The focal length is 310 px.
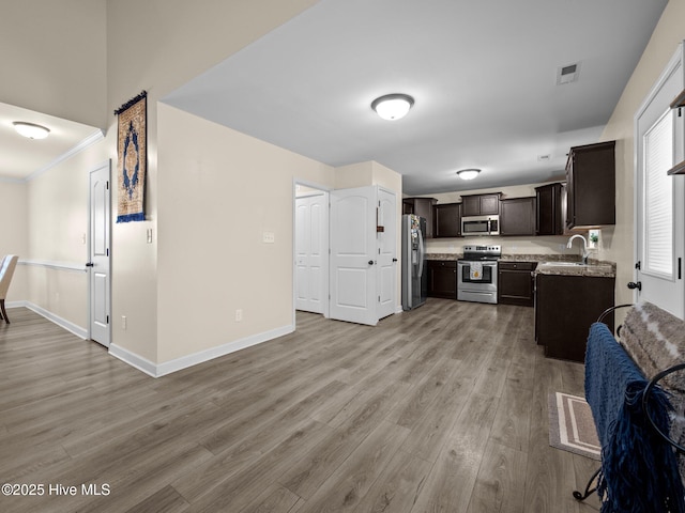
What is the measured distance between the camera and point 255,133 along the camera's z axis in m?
3.53

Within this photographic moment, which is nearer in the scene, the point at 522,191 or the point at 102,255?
the point at 102,255

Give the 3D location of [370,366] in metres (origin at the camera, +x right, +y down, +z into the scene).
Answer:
(0.28, 1.07, 2.99)

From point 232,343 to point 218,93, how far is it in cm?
250

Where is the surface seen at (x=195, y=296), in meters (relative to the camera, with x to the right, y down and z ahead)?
(-1.48, 0.40, 3.08)

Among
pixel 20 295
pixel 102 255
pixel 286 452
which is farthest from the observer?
pixel 20 295

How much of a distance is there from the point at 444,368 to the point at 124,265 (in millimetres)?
3390

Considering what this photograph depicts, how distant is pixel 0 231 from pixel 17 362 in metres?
4.40

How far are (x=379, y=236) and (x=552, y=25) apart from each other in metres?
3.19

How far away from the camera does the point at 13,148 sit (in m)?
4.09

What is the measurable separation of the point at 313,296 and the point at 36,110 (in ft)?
13.5

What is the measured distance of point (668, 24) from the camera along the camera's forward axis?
171cm

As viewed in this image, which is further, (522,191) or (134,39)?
(522,191)

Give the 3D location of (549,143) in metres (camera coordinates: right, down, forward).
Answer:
(2.69, -1.47, 3.98)

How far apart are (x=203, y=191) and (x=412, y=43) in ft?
7.57

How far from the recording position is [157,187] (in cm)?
276

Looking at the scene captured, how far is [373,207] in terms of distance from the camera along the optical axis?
456 cm

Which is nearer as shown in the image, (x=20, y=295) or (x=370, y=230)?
(x=370, y=230)

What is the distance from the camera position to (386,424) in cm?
200

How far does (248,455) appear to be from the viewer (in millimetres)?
1711

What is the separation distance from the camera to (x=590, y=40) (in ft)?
6.58

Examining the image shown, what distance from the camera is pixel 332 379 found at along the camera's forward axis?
2.68m

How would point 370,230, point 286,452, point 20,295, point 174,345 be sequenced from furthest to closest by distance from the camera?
1. point 20,295
2. point 370,230
3. point 174,345
4. point 286,452
